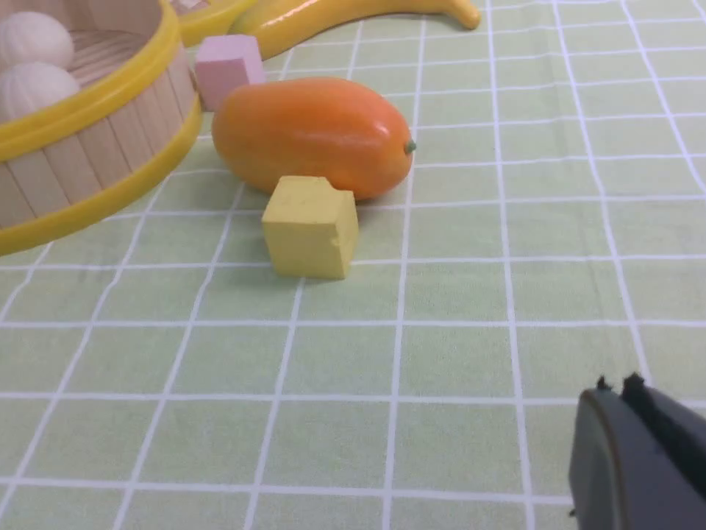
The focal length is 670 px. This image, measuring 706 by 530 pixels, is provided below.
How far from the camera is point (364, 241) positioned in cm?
33.5

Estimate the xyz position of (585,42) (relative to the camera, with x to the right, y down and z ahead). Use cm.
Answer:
(15.2, -14.6, 44.1)

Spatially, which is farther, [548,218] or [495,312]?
[548,218]

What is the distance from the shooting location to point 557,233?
0.32 meters

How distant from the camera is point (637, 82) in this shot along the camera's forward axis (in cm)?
40.0

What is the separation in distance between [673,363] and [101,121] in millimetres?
294

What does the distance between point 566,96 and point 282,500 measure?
0.29 metres

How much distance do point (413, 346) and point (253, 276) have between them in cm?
9.2

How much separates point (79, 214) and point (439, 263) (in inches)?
7.82

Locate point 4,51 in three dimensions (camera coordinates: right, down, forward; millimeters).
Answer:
(-217, -133, 422)

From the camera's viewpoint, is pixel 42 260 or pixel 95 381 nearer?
pixel 95 381

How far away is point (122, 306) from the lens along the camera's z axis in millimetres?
325

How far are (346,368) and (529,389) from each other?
0.245ft

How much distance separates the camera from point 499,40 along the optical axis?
1.513 ft

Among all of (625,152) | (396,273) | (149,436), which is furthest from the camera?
(625,152)

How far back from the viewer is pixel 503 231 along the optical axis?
12.84 inches

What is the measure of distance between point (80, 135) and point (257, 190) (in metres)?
0.09

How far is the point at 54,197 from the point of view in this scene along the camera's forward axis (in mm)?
356

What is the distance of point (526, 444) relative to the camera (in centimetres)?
24.6

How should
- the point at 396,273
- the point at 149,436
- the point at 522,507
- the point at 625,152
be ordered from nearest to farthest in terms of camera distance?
1. the point at 522,507
2. the point at 149,436
3. the point at 396,273
4. the point at 625,152

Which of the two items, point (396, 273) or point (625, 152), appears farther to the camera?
point (625, 152)

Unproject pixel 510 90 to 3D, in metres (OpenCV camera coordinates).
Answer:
(0.098, -0.108, 0.416)

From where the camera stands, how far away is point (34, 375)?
0.988ft
